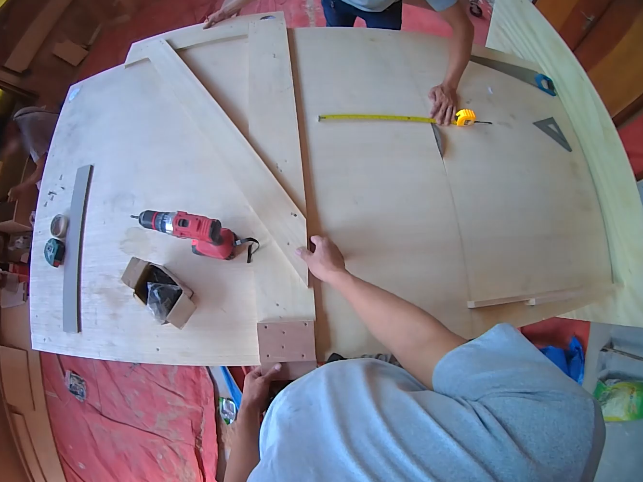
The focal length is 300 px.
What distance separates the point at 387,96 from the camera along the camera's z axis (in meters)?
0.91

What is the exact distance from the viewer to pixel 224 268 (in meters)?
0.77

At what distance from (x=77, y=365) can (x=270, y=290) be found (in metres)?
1.71

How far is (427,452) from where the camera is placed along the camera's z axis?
19.8 cm

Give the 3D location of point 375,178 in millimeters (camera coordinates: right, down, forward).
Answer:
(160, -183, 851)

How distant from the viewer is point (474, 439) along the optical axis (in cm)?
18.4

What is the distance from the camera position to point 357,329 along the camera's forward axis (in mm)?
759

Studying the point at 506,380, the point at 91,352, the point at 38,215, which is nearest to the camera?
the point at 506,380

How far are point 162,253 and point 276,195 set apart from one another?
0.38m

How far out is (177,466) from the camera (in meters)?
1.22

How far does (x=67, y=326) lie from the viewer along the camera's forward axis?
0.68m

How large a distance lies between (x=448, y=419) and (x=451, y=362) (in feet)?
0.33

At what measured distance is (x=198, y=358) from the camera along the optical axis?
71.2 cm

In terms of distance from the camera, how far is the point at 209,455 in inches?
49.48

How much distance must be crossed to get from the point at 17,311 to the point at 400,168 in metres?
2.64

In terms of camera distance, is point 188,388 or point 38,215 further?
point 188,388

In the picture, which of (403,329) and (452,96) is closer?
(403,329)

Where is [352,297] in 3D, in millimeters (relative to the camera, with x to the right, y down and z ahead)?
(61, 107, 562)

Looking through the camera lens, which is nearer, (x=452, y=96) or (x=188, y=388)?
(x=452, y=96)

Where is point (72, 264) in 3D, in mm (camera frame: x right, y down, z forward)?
(-820, 66, 728)

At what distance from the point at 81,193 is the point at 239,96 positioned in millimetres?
654

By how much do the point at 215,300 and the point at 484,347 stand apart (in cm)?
66.3

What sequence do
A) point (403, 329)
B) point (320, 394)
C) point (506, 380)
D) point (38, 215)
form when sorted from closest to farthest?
point (506, 380) → point (320, 394) → point (403, 329) → point (38, 215)
